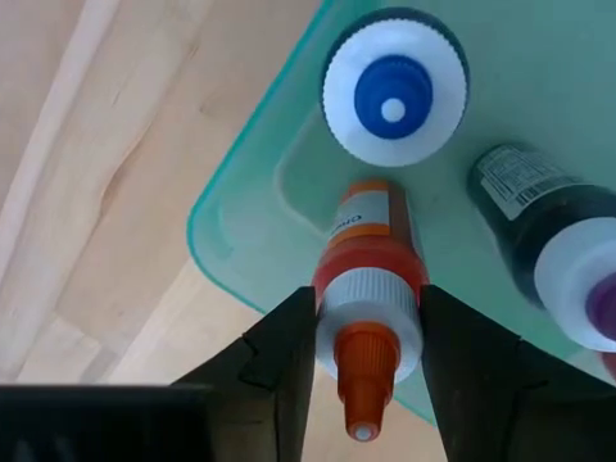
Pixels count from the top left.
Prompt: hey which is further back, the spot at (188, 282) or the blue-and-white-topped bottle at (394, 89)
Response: The spot at (188, 282) is farther.

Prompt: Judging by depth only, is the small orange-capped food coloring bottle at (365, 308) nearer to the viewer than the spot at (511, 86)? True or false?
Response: True

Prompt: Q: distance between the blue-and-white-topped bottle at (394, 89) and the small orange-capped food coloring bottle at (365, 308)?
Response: Approximately 4.7 cm.

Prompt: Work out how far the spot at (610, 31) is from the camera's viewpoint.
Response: 14.7 cm.

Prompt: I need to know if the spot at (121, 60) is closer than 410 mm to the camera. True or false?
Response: True

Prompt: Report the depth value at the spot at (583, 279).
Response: It's 8.2 cm away.

